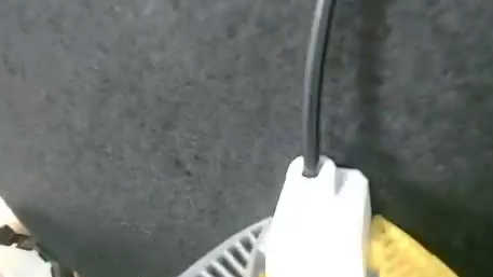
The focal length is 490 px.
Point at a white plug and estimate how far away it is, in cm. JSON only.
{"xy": [317, 234], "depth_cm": 10.6}
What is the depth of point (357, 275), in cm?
10.6
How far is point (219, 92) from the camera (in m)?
0.120
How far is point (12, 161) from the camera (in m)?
0.187
